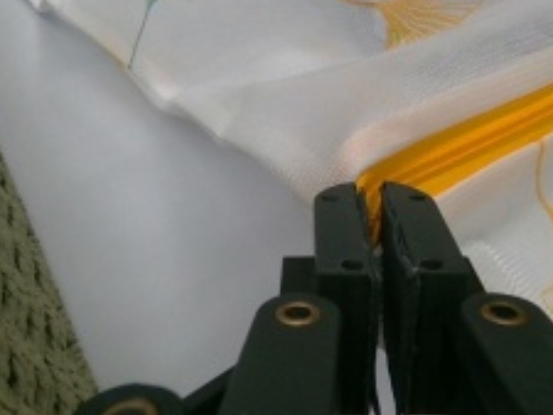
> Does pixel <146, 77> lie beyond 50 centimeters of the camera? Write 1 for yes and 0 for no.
0
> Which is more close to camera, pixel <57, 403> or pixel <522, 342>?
pixel <522, 342>
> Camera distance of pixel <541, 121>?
~16.1 centimeters
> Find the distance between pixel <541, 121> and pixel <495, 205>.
~3.2 centimeters
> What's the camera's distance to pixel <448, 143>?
~14.6 centimeters
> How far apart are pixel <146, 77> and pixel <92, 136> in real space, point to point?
~3.7 centimeters
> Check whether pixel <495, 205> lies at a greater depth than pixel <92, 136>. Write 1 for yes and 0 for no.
0
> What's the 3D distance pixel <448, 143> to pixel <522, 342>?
~9.3 centimeters
